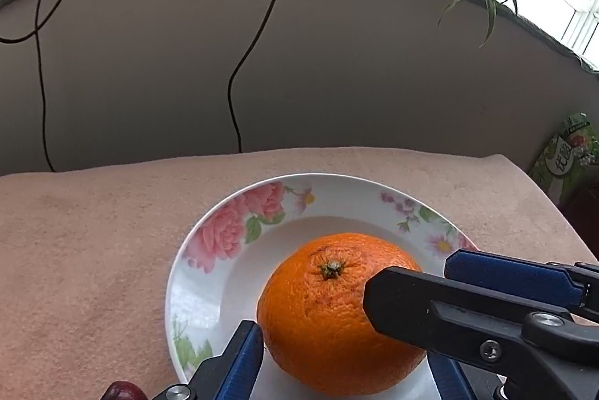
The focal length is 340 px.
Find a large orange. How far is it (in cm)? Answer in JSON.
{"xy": [339, 314], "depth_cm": 11.0}
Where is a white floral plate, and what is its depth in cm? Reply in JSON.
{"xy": [220, 231], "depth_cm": 16.5}
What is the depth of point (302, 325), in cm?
11.2
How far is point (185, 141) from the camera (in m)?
0.358
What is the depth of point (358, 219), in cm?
21.2
